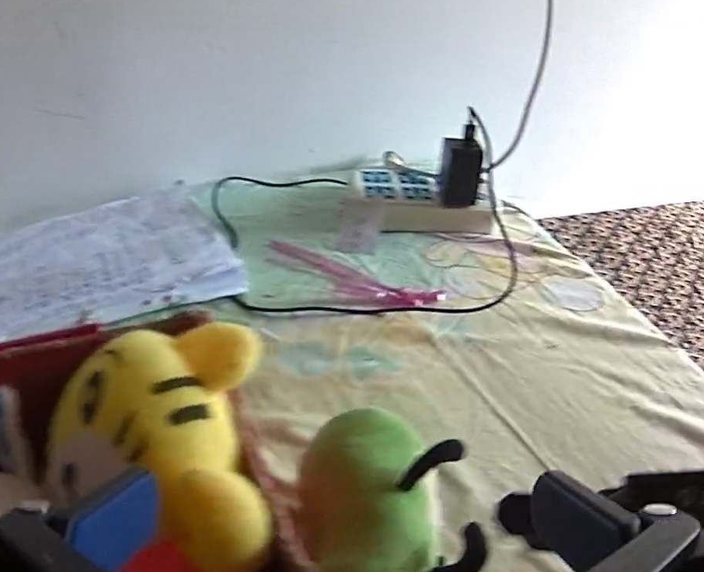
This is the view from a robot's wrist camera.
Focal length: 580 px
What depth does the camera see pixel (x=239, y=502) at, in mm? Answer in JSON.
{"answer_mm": 175}
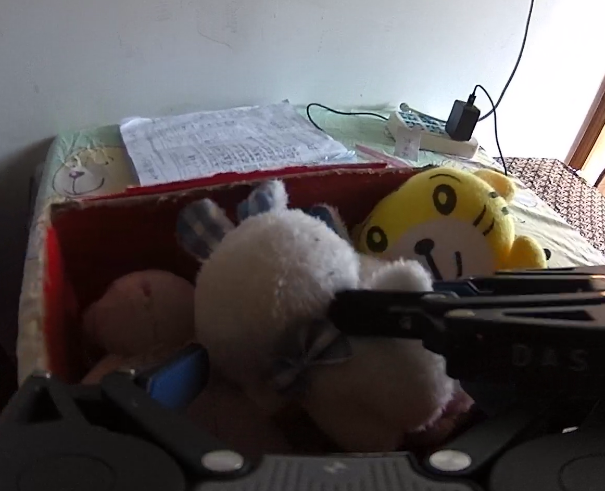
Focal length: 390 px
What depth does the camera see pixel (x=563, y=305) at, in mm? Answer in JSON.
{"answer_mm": 88}
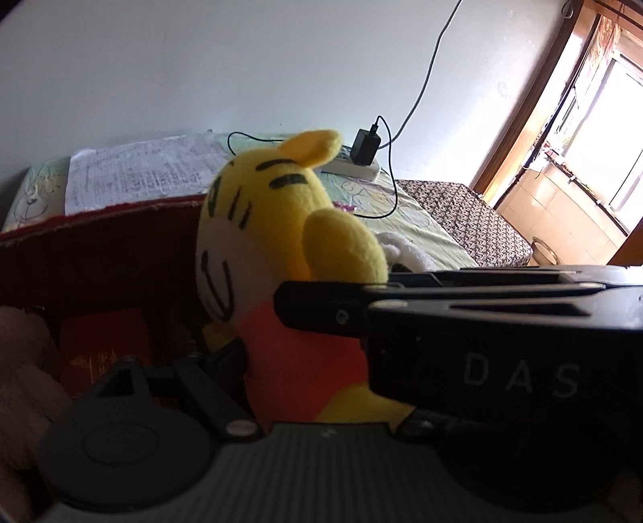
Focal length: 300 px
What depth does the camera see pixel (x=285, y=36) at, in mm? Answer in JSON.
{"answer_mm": 449}
